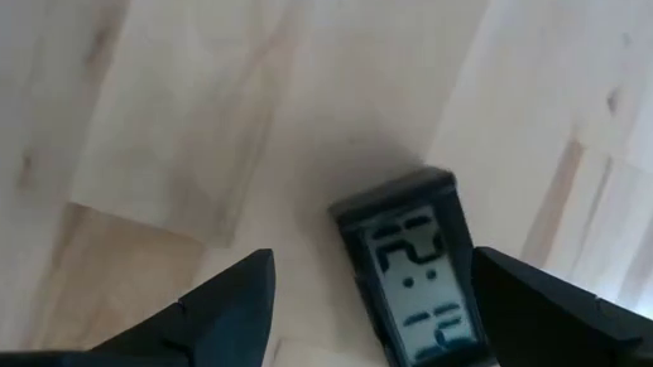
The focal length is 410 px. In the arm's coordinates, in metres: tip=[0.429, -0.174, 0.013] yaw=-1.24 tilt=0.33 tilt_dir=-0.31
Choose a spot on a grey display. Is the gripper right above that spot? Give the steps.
Grey display: pixel (417, 285)
Going straight down, the gripper lands at: (380, 260)
Offset right in the image ~ 0.011 m
Offset up in the image ~ -0.008 m
Image right, in the arm's axes = (cos(yaw), sin(yaw)) = (cos(-1.24), sin(-1.24)) = (0.325, -0.946)
Image up, in the arm's axes = (-sin(yaw), cos(yaw)) = (0.946, 0.325)
Move = offset right * image right + offset up * image up = 0.011 * (0.325, -0.946) + (-0.008) * (0.946, 0.325) = (-0.004, -0.013) m
Goal = tip + move = (0.429, -0.174) + (-0.004, -0.013) = (0.425, -0.187) m
Length of the move = sqrt((-0.004)**2 + (-0.013)**2) = 0.014 m
Lined up (within 0.02 m)? 0.014 < 0.02, so yes
